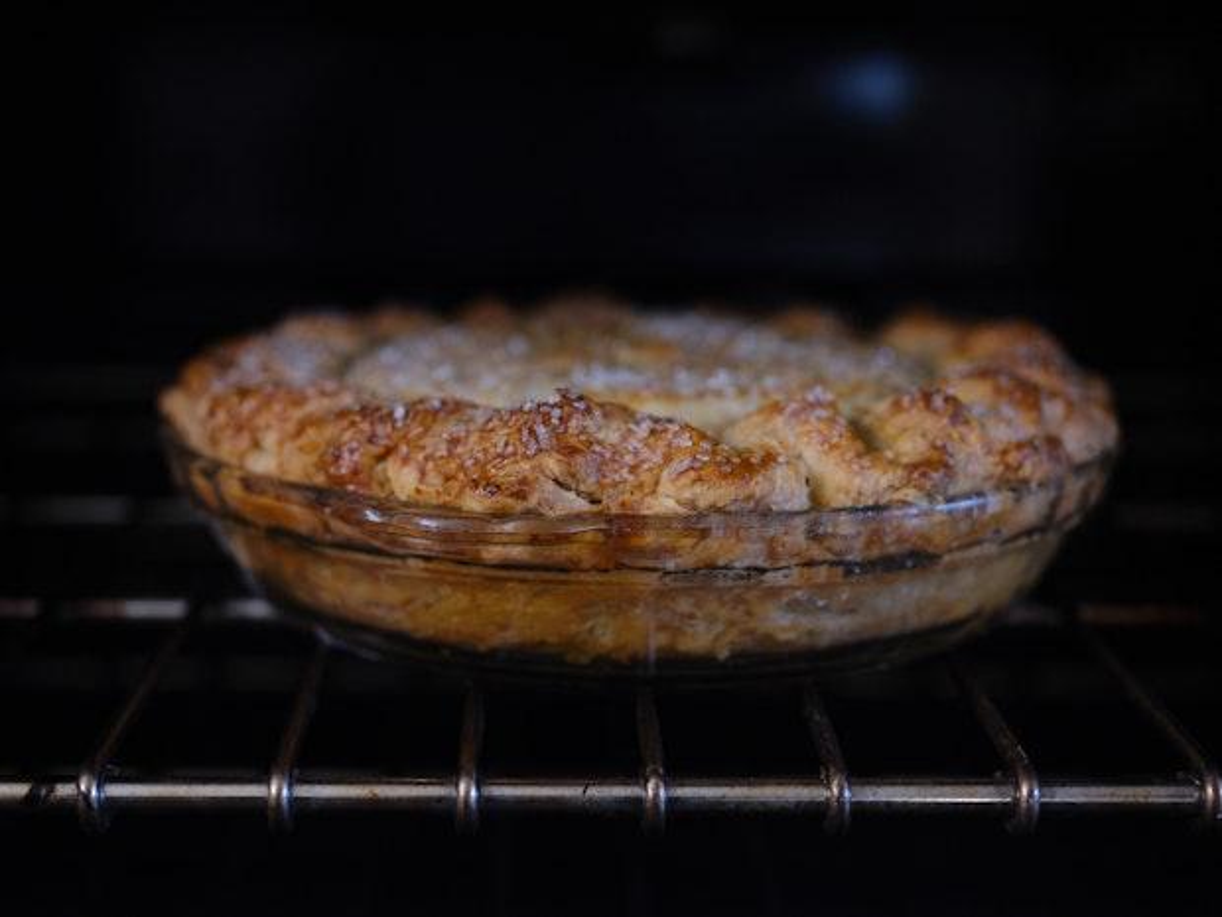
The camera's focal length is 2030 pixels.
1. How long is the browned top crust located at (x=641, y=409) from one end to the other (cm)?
25.5 centimetres
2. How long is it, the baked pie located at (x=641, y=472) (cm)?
23.4 centimetres
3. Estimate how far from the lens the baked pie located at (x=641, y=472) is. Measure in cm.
49.1 centimetres
